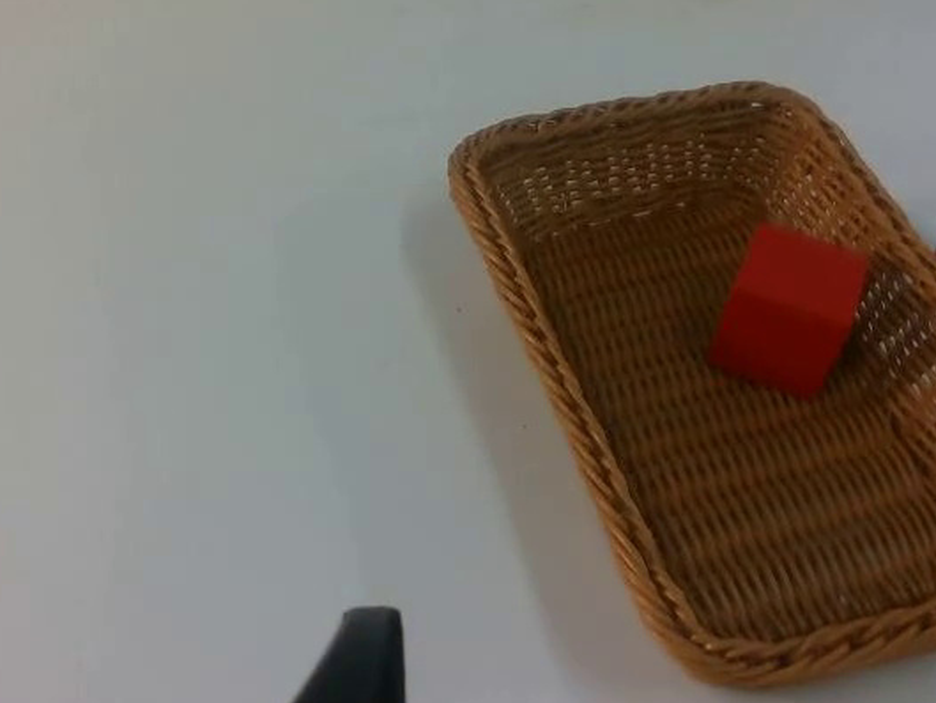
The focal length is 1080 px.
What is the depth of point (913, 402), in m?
0.472
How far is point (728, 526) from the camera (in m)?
0.445
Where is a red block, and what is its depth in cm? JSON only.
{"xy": [798, 287], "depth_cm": 46.0}
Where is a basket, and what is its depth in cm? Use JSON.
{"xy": [798, 542], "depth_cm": 44.0}
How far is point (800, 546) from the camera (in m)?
0.439
